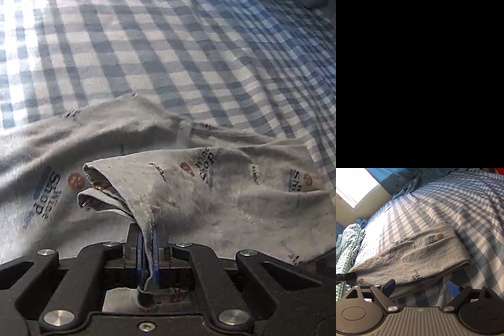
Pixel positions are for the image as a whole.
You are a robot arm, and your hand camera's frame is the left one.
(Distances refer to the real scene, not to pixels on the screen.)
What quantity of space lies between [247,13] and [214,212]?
1.749ft

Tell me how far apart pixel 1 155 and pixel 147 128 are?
0.501 feet

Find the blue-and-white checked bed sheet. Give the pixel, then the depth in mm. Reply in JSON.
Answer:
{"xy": [127, 16], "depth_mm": 449}

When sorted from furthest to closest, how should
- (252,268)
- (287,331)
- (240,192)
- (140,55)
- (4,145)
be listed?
(140,55)
(240,192)
(4,145)
(252,268)
(287,331)

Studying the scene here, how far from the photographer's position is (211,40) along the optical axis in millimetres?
494

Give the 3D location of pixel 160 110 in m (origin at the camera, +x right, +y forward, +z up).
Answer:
(-0.009, 0.342, 0.067)

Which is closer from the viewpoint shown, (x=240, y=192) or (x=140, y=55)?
(x=240, y=192)

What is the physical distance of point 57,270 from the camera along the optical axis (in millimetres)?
89

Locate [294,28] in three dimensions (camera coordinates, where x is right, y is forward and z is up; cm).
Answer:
(33.7, 67.1, 36.2)

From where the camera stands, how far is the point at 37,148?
0.260 m

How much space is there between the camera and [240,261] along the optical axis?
95mm

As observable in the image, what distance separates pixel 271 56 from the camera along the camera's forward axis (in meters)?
0.538

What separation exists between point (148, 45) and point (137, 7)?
112 mm

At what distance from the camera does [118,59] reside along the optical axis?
390 millimetres

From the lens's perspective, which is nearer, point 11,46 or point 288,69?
point 11,46

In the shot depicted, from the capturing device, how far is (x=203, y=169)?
30.0cm

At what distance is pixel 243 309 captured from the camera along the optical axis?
0.065 m

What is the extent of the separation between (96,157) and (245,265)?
220 mm
